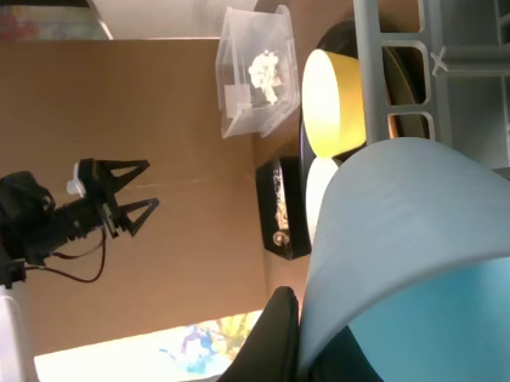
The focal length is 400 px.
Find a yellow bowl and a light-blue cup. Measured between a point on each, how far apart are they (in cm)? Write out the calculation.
Yellow bowl: pixel (333, 104), depth: about 43.4 cm
Light-blue cup: pixel (479, 290), depth: about 13.2 cm
Difference across the image: about 10.9 cm
Depth difference = 43.4 - 13.2 = 30.2 cm
Total distance = sqrt(difference across the image^2 + depth difference^2) = sqrt(10.9^2 + 30.2^2) = 32.1 cm
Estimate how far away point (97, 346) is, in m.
1.04
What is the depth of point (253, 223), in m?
1.16
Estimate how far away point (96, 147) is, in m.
1.03
